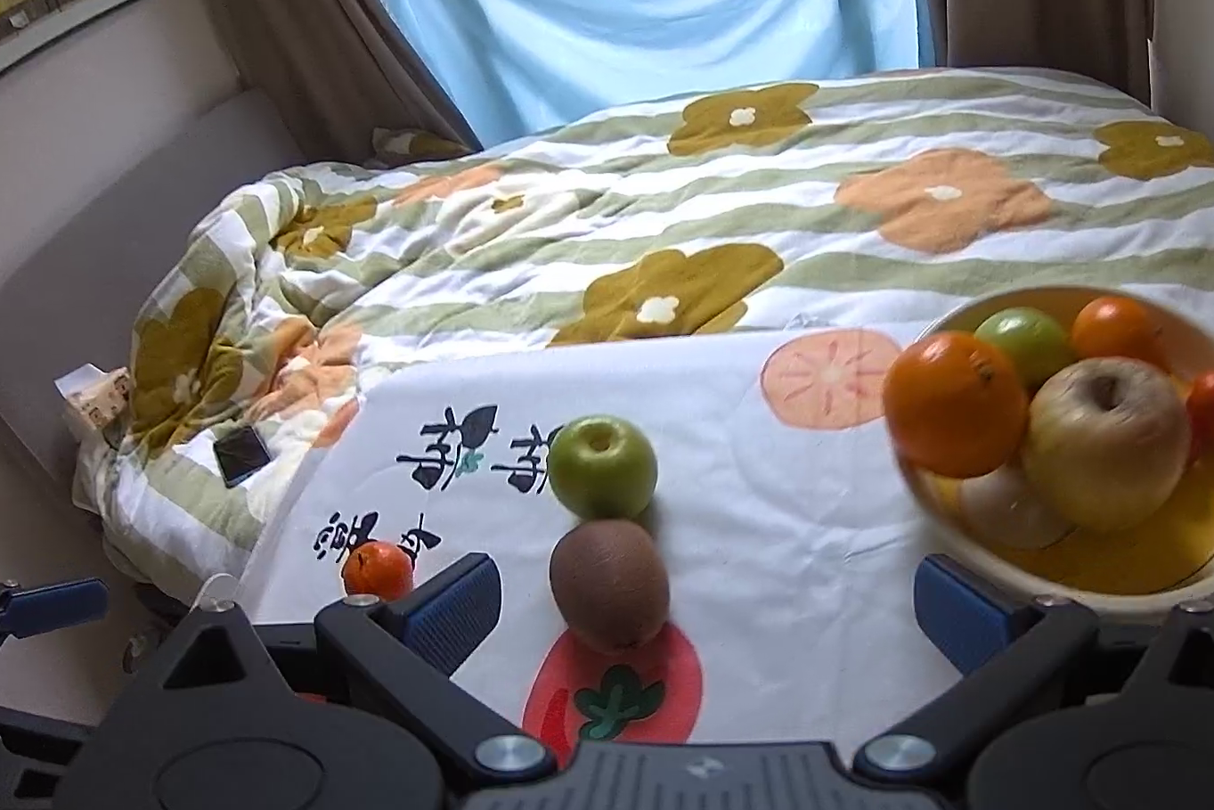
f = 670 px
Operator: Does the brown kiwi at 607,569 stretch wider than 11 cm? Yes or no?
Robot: no
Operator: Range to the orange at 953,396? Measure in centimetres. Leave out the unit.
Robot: 24.0
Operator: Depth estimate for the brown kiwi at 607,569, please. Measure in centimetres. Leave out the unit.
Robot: 26.6
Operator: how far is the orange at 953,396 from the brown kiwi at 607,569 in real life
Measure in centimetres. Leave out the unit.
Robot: 15.4
